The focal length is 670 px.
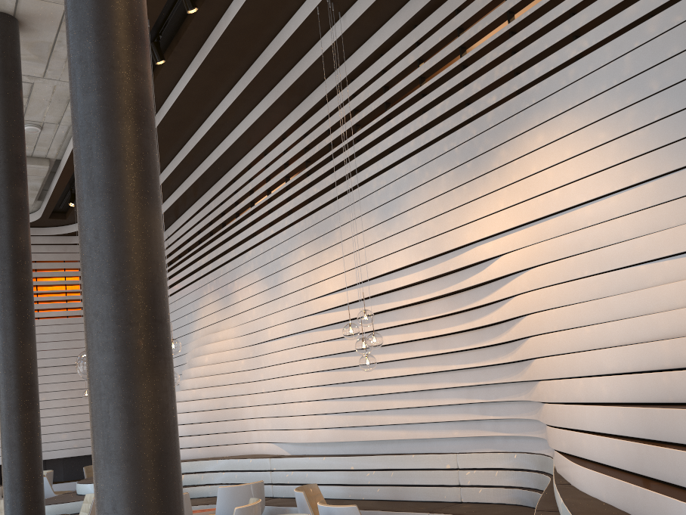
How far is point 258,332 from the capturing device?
967 cm

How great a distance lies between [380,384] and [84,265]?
5.17 m

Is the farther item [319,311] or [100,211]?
[319,311]

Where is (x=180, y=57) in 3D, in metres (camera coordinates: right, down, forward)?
(-2.00, -2.44, 8.42)

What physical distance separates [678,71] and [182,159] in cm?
784

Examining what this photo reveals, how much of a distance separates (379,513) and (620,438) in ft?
12.6

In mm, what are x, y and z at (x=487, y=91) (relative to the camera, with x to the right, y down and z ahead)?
(1260, -1430, 6022)

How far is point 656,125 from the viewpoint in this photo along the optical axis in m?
4.54

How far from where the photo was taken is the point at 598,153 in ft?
16.1

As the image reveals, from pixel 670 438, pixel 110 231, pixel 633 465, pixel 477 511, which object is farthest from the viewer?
pixel 477 511

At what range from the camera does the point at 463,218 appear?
239 inches

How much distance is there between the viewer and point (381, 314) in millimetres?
7386

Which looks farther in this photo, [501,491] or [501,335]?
[501,491]

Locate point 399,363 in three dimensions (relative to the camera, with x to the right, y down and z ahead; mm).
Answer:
(629, 1180, 7368)

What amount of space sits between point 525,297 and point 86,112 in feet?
12.2

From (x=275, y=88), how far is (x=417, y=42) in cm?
235

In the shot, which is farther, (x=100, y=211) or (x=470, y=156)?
(x=470, y=156)

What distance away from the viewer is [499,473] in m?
6.76

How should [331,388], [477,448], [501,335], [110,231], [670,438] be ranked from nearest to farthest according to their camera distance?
[110,231]
[670,438]
[501,335]
[477,448]
[331,388]

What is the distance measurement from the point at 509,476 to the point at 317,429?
270cm

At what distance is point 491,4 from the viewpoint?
238 inches

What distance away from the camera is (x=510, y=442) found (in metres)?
6.73

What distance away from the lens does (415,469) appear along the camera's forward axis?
7.46m
